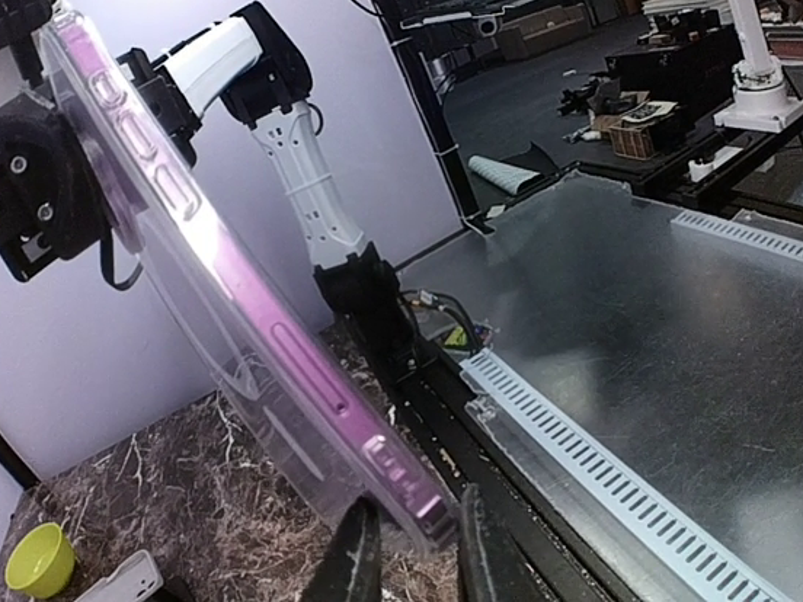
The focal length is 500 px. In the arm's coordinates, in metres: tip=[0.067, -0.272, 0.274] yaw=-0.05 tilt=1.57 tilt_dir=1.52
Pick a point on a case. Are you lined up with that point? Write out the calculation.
Case: pixel (335, 448)
Going straight down, the gripper lands at: (420, 518)
Error right in the picture ≈ -0.008 m
Error up in the picture ≈ 0.005 m
Picture right, in the arm's axes = (cos(yaw), sin(yaw)) = (cos(-0.05), sin(-0.05)) = (0.999, -0.050)
Picture up, in the arm's axes = (-sin(yaw), cos(yaw)) = (0.050, 0.999)
Move = error right × picture right + error up × picture up = -0.008 × (0.999, -0.050) + 0.005 × (0.050, 0.999) = (-0.008, 0.005) m
Goal = tip + move = (0.067, -0.272) + (-0.008, 0.005) = (0.059, -0.267) m
Distance to move = √((-0.008)² + 0.005²) = 0.009 m
Lined up (within 0.02 m)? 0.009 < 0.02, so yes
